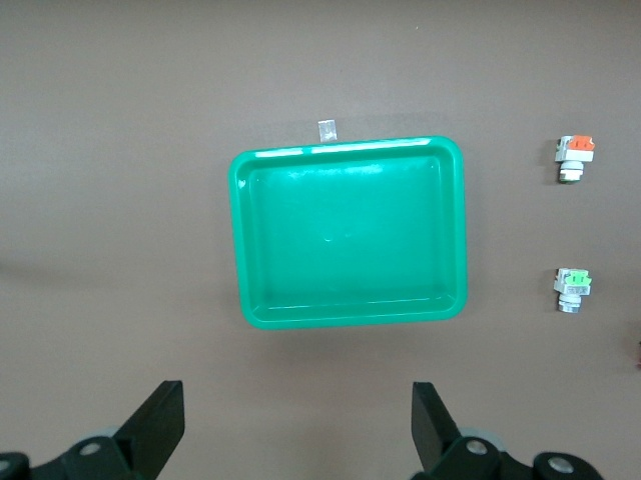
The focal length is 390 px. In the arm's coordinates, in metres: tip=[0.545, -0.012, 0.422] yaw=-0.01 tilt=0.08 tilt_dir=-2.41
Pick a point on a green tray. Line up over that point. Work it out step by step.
Green tray: pixel (351, 229)
Going straight down, the gripper lands at: (333, 245)
Error right in the image ≈ 0.028 m
Error up in the image ≈ 0.024 m
Image right, in the arm's axes = (cos(yaw), sin(yaw)) = (cos(-0.01), sin(-0.01)) = (1.000, -0.010)
Image up, in the arm's axes = (-sin(yaw), cos(yaw)) = (0.010, 1.000)
Move = error right * image right + error up * image up = 0.028 * (1.000, -0.010) + 0.024 * (0.010, 1.000) = (0.028, 0.024) m
Goal = tip + move = (0.545, -0.012) + (0.028, 0.024) = (0.573, 0.012) m
Length of the move = sqrt(0.028^2 + 0.024^2) = 0.037 m
Lined up before moving (within 0.02 m)? 0.037 >= 0.02, so no
